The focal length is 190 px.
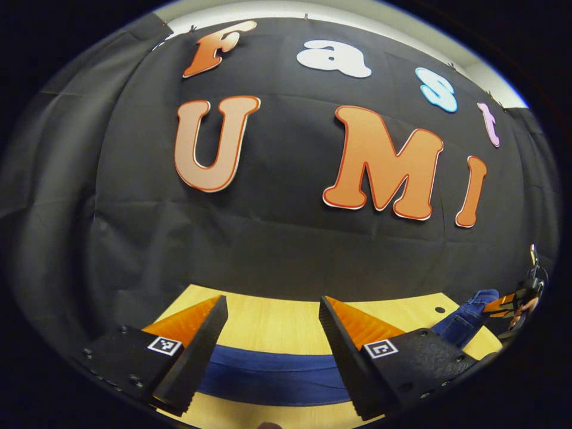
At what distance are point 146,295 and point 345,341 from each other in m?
0.793

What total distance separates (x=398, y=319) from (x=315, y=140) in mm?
733

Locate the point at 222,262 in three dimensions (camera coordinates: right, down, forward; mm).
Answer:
(-204, 175, 572)

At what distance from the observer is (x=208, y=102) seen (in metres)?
0.434

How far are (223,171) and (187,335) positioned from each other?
18.23 inches

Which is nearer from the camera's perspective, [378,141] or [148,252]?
[378,141]

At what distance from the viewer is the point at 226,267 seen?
0.577 meters

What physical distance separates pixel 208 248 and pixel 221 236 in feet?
0.240

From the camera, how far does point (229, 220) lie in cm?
52.8

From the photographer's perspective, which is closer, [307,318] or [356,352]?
[356,352]

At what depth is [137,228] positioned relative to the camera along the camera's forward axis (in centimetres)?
51.4

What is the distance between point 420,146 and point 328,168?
30.1 centimetres

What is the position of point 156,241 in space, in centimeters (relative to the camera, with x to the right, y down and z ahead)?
(-44.6, 10.1, 54.3)

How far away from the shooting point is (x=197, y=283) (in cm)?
59.6

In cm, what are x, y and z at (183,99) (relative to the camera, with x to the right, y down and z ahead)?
(-30.9, -41.2, 42.6)

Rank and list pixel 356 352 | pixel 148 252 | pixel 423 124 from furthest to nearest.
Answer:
pixel 148 252
pixel 423 124
pixel 356 352

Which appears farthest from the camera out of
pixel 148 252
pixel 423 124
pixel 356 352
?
pixel 148 252

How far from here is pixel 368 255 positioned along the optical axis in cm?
54.0

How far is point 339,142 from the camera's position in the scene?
45.0cm

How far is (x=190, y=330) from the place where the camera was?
0.274ft

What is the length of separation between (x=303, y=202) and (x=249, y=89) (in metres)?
0.403

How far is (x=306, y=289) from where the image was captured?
1.963 feet
